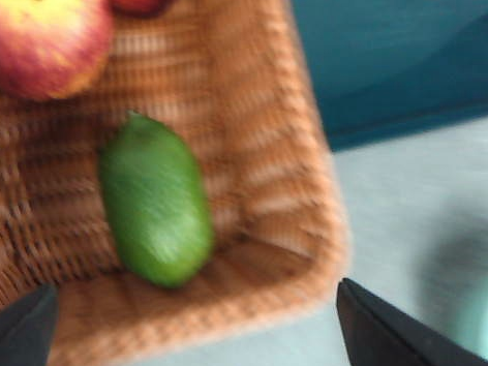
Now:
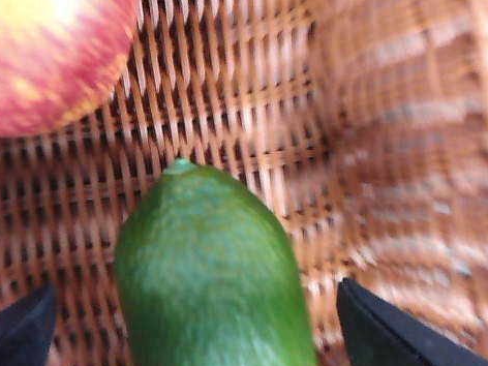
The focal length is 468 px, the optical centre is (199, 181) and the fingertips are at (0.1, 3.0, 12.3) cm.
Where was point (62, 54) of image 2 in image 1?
[79, 44]
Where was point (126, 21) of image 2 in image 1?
[109, 35]
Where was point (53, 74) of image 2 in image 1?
[74, 54]
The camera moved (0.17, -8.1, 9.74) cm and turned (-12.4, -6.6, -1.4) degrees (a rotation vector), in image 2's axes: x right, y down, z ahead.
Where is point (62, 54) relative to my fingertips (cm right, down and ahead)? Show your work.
Match in image 1: (79, 44)
Lens distortion: small
With the camera's turn undone = (79, 44) rotated by (12.4, 6.6, 1.4) degrees = (132, -73)
Disparity in y = -73 - 54 = -127 px
Pixels from centre = -73 - 181 = -254 px
Depth = (focal length · move down - pixels from centre · move ahead) / disparity = (468 · (-8.1) - (-254) · 9.74) / (-127) = (-3790.8 - (-2473.96)) / (-127) = -1316.84 / (-127) = 10.4 cm
Right of the camera = (x - centre x) · depth / focal length = (62 - 199) · 10.4 / 468 = -3.0 cm
Down from the camera = (y - centre y) · depth / focal length = (54 - 181) · 10.4 / 468 = -2.8 cm
From the fingertips = (right, down, depth) - fingertips = (-3.0, -2.8, 10.4) - (0.1, 3.0, 12.3) = (-3.1, -5.8, -1.9) cm
Between the fingers? no
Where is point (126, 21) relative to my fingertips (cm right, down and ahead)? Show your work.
Match in image 1: (109, 35)
Lens distortion: small
With the camera's turn undone = (109, 35) rotated by (12.4, 6.6, 1.4) degrees = (163, -85)
Disparity in y = -85 - 21 = -106 px
Pixels from centre = -85 - 181 = -266 px
Depth = (focal length · move down - pixels from centre · move ahead) / disparity = (468 · (-8.1) - (-266) · 9.74) / (-106) = (-3790.8 - (-2590.84)) / (-106) = -1199.96 / (-106) = 11.3 cm
Right of the camera = (x - centre x) · depth / focal length = (126 - 199) · 11.3 / 468 = -1.8 cm
Down from the camera = (y - centre y) · depth / focal length = (21 - 181) · 11.3 / 468 = -3.9 cm
From the fingertips = (right, down, depth) - fingertips = (-1.8, -3.9, 11.3) - (0.1, 3.0, 12.3) = (-1.9, -6.9, -1.0) cm
Between the fingers? no
